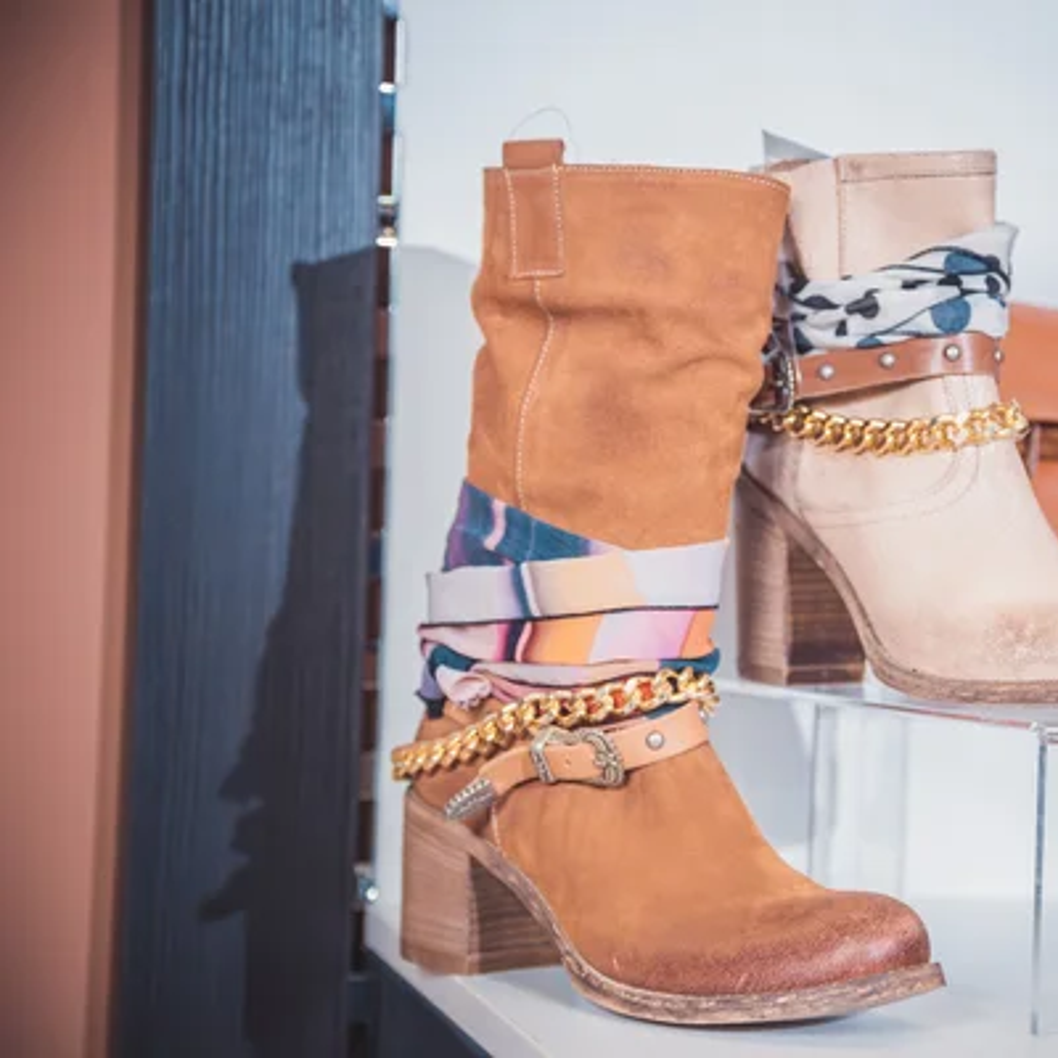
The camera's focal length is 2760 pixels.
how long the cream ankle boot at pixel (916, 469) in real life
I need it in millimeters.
About 262 millimeters
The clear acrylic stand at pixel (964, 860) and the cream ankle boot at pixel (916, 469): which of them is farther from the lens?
The clear acrylic stand
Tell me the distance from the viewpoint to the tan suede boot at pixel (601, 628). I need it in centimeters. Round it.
About 119 centimeters
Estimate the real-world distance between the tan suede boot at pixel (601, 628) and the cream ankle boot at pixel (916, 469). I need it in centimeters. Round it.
About 19 centimeters
